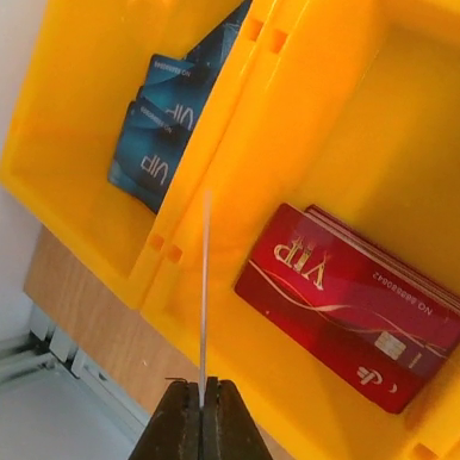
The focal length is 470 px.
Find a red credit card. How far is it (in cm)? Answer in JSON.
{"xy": [323, 284], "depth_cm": 21.3}
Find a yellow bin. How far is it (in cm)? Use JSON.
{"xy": [410, 103], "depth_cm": 20.5}
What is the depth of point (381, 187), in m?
0.215
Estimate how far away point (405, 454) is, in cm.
14.6
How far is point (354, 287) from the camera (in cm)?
20.5
